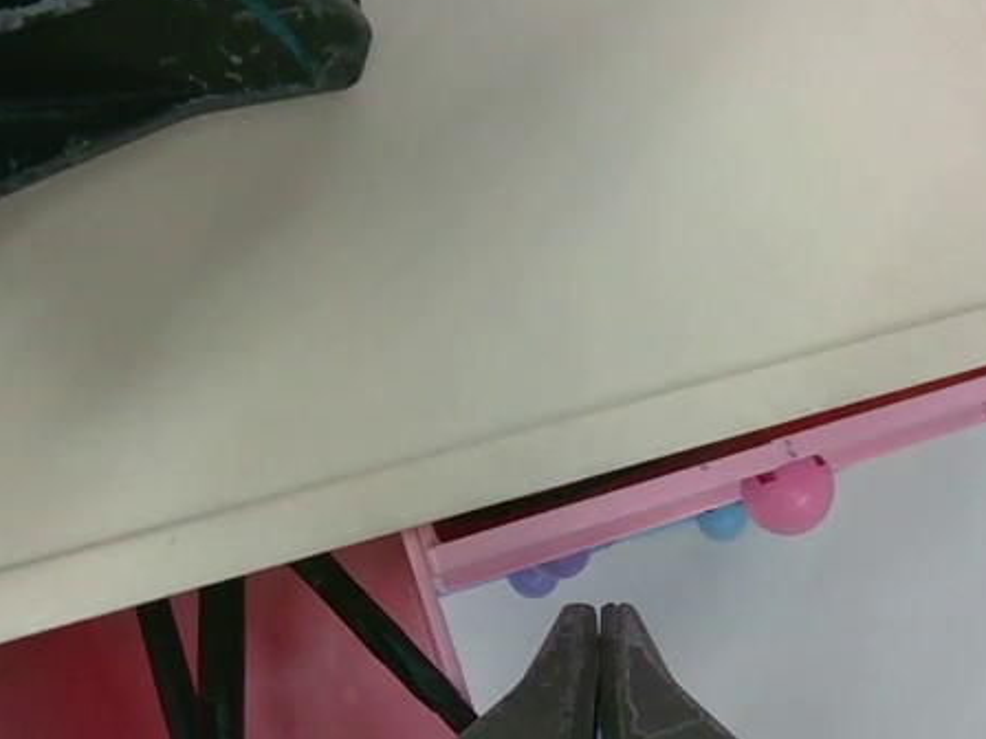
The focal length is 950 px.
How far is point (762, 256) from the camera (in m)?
0.161
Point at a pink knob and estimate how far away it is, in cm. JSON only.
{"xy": [789, 493], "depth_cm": 19.0}
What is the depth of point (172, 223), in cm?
14.5
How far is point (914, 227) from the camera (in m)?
0.166
